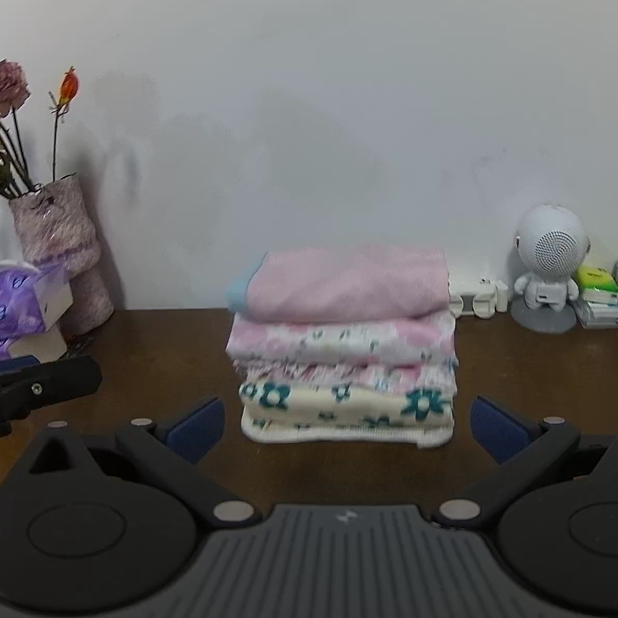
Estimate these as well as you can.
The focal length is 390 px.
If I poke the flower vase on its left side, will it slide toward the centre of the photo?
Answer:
Yes
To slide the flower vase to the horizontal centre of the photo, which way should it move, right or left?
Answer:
Right
